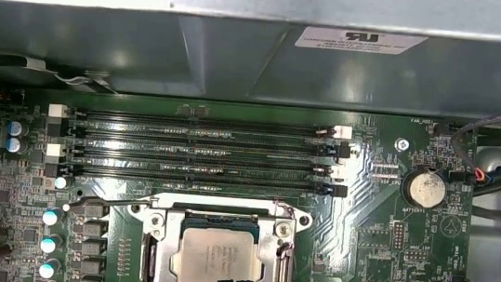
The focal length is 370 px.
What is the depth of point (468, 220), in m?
0.21
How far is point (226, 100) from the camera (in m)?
0.20
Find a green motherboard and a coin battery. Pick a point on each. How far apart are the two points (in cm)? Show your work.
Green motherboard: pixel (401, 246), depth ≈ 20.8 cm
Coin battery: pixel (421, 190), depth ≈ 20.2 cm
Gap in the image plane ≈ 3.3 cm
Depth gap = 20.8 - 20.2 = 0.6 cm
Total distance = √(gap in the image plane² + depth gap²) = √(3.3² + 0.6²) = 3.4 cm
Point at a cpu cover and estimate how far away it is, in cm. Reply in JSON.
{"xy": [161, 254], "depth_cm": 20.0}
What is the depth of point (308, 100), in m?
0.18
